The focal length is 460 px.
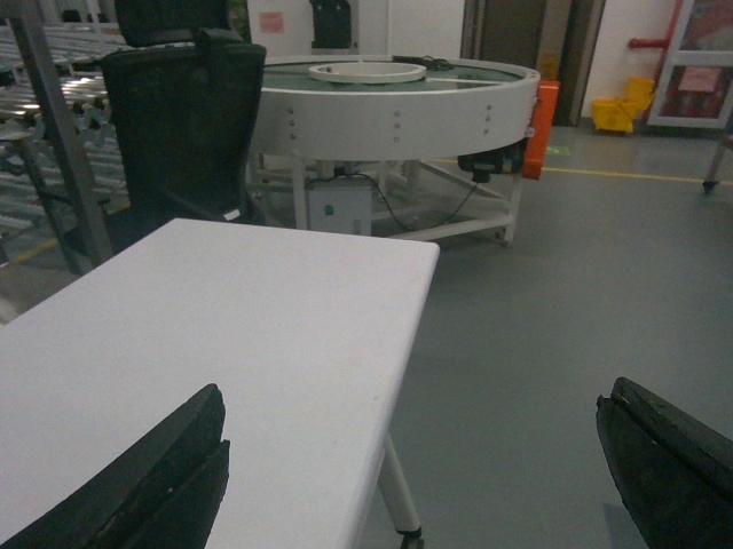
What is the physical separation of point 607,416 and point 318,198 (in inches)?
70.71

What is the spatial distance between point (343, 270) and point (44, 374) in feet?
1.236

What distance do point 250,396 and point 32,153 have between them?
1.537 metres

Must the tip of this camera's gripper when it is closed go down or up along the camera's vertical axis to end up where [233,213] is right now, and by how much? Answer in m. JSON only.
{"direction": "up", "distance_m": 0.245}

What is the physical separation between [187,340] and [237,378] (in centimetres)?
10.1

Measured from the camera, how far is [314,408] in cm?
44.0

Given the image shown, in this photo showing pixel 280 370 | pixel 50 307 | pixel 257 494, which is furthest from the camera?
pixel 50 307

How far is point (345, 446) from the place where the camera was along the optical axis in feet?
1.316

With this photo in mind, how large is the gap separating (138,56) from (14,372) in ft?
2.641

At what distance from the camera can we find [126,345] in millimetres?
528

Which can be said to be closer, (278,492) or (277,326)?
(278,492)

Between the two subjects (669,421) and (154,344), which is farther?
(154,344)

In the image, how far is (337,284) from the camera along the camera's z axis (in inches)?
25.49

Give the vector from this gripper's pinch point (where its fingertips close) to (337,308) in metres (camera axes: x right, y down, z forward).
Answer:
(-0.060, 0.006, 0.494)

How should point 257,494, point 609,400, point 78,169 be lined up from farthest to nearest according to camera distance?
point 78,169
point 257,494
point 609,400

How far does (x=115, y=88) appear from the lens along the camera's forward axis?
1.014 metres

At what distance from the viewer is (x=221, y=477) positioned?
0.099m

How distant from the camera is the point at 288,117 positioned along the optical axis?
1669 millimetres

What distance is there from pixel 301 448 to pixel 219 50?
1.075 meters

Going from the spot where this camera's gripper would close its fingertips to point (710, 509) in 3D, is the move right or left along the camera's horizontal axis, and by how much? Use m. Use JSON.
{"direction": "right", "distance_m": 0.045}

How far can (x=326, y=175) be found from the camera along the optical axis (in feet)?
6.624

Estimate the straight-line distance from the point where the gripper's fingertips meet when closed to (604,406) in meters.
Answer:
0.045

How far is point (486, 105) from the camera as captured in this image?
69.36 inches

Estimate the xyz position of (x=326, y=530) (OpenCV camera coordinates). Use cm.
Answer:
(-3.7, 17.8, 33.5)

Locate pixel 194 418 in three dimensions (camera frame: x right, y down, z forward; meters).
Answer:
(-0.034, 0.024, 0.085)

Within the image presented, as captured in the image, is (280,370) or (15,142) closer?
(280,370)

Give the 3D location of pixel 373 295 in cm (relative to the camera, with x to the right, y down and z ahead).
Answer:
(-0.5, 1.3, 62.0)
